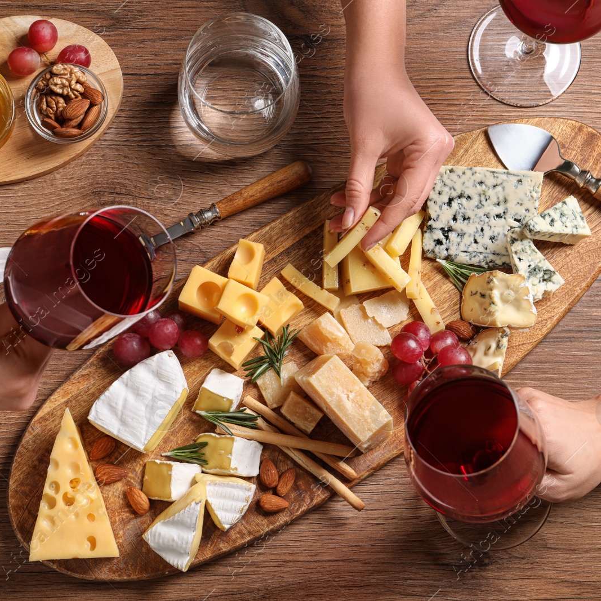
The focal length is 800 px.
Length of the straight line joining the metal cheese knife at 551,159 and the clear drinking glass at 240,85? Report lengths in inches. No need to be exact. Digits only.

11

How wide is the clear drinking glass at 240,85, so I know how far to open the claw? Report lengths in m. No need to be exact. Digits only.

0.10

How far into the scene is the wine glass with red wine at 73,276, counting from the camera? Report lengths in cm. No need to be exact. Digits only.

48

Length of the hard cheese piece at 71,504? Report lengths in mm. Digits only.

118

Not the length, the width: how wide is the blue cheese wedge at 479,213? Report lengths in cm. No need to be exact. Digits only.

10

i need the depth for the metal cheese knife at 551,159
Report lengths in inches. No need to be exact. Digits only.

27

